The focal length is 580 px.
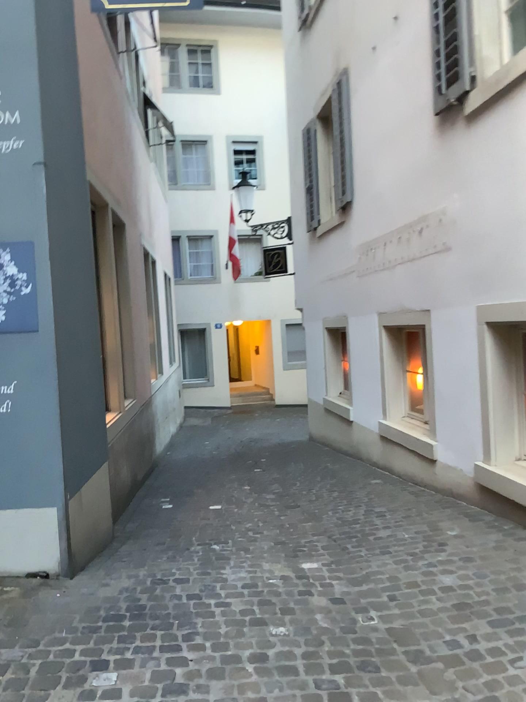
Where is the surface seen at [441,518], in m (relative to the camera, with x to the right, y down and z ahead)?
(1.28, 1.24, 4.13)

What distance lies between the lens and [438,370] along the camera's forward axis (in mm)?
4957

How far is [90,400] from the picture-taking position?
3.88m

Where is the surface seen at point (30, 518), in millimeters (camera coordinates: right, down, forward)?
(-1289, 972, 3232)

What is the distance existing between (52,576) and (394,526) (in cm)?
227

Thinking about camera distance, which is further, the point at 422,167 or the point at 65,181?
the point at 422,167

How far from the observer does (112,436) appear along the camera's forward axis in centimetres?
469

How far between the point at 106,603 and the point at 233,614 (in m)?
0.64

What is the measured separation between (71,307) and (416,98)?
3.41 meters

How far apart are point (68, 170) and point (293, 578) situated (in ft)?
9.28

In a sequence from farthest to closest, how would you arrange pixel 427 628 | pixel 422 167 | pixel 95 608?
pixel 422 167
pixel 95 608
pixel 427 628

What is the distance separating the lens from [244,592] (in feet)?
9.94

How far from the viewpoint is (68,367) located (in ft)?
11.3

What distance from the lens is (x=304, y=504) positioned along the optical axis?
16.3 feet

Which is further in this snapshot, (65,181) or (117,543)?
(117,543)

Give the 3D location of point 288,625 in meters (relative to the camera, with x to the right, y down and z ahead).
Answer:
(0.12, 1.29, 2.66)

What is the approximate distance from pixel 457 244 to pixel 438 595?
2.63m

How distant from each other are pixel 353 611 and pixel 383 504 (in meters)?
2.01

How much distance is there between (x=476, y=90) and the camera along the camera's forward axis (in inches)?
156

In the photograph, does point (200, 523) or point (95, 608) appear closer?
point (95, 608)

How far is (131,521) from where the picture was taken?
4.56 meters

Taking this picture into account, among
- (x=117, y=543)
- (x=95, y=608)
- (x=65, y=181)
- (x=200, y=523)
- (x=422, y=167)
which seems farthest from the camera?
(x=422, y=167)

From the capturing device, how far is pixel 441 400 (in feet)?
16.1
